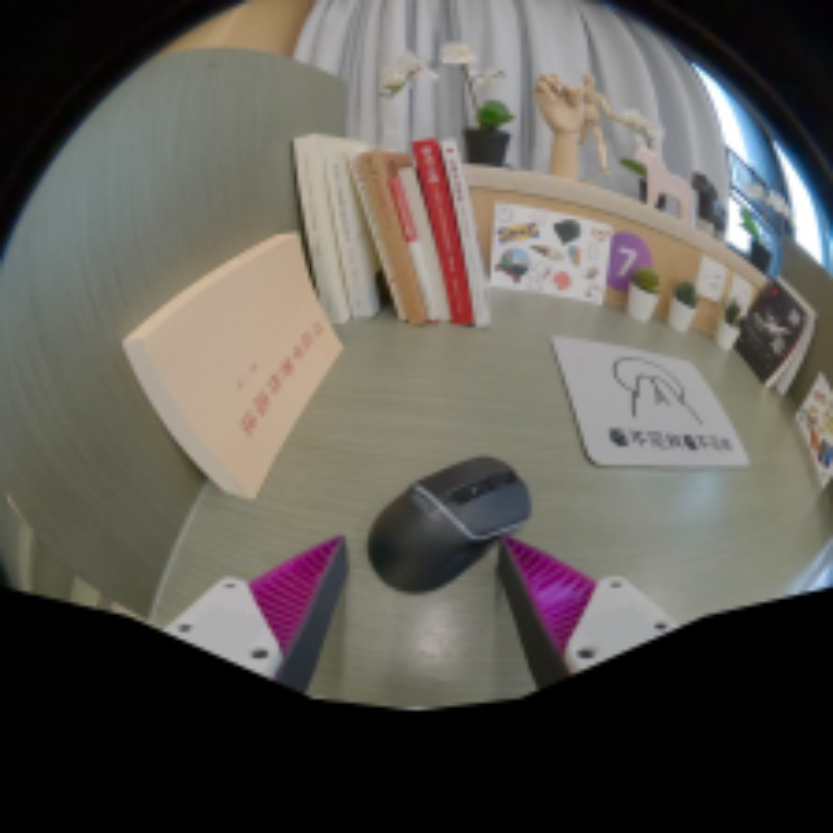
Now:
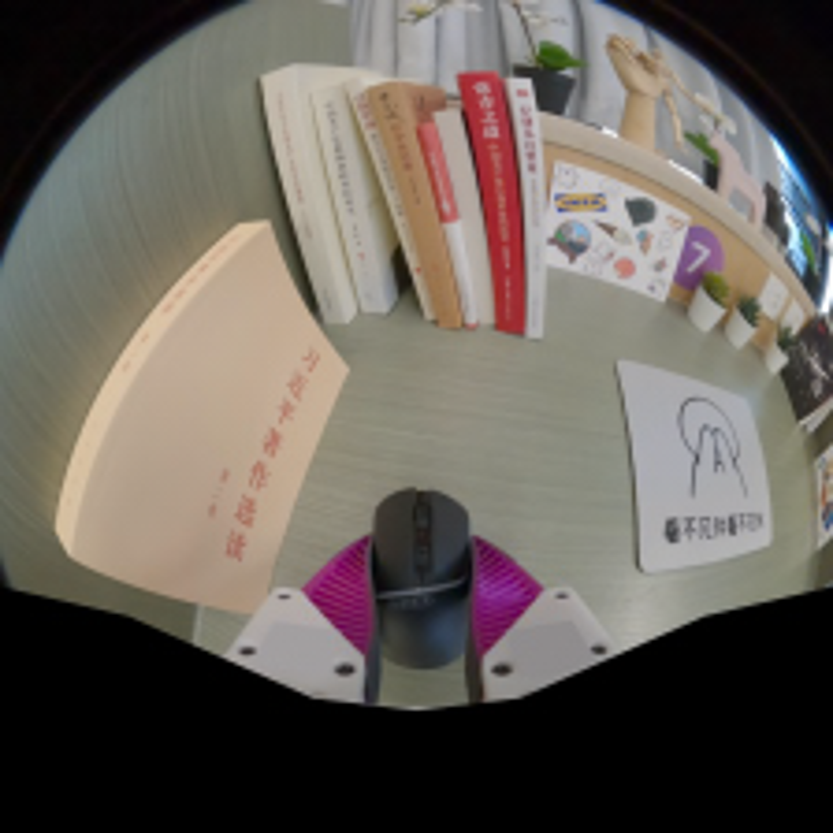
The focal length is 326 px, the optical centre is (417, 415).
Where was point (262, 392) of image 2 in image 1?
[285, 331]
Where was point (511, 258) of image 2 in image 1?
[455, 264]
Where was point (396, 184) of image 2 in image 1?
[376, 218]
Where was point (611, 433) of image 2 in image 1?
[547, 375]
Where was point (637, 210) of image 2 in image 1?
[565, 230]
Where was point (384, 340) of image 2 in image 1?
[369, 332]
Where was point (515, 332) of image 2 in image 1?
[466, 323]
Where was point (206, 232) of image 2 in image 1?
[259, 232]
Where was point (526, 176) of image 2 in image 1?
[457, 205]
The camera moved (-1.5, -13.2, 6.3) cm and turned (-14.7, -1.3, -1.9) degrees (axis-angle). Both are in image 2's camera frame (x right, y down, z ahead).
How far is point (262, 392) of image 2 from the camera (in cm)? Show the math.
Same point in image 1: (285, 331)
Lens distortion: too large to triangulate
Estimated depth ≈ 18.3 cm
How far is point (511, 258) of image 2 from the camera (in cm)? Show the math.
Same point in image 1: (455, 264)
Lens distortion: too large to triangulate
Estimated depth ≈ 22.6 cm
